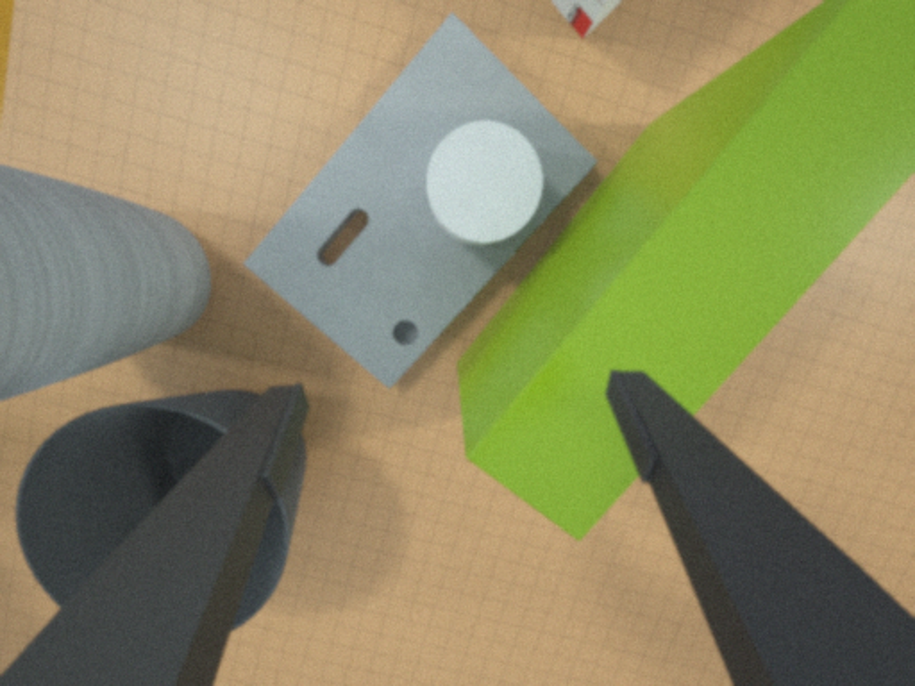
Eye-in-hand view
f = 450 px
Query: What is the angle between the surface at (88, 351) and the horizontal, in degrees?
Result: 88
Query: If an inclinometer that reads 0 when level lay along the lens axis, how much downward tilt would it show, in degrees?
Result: 80
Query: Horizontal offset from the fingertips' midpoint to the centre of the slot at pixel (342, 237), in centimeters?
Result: 6.5
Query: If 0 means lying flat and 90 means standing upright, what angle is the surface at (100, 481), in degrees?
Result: 78
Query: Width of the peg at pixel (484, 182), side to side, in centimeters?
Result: 4.9
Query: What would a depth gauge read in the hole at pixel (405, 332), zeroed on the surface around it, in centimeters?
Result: 1.2
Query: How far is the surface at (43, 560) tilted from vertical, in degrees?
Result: 11
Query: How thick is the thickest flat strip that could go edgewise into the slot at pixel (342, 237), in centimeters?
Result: 1.0
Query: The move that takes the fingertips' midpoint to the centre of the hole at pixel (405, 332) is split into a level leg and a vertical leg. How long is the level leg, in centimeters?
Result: 2.7
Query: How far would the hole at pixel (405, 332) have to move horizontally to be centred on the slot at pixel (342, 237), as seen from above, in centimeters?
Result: 5.7
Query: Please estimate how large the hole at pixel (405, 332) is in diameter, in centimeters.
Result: 1.3
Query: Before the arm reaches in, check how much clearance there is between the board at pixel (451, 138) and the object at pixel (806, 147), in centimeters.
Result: 1.0
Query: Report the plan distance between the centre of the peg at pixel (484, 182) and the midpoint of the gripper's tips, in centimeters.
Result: 5.9
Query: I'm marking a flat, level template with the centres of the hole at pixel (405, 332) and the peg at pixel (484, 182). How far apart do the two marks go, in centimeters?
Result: 7.8
